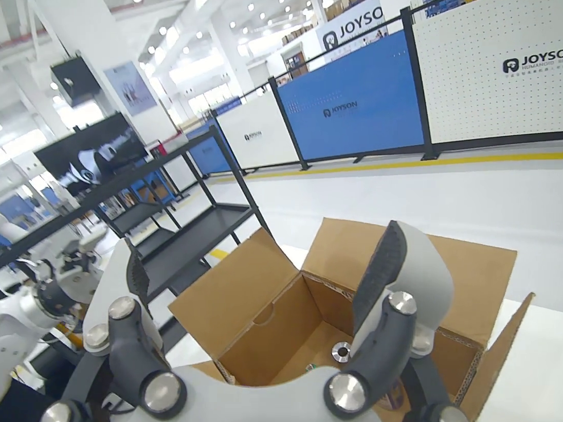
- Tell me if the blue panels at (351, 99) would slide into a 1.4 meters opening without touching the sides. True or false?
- True.
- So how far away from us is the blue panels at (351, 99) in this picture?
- Roughly 244.7 centimeters.
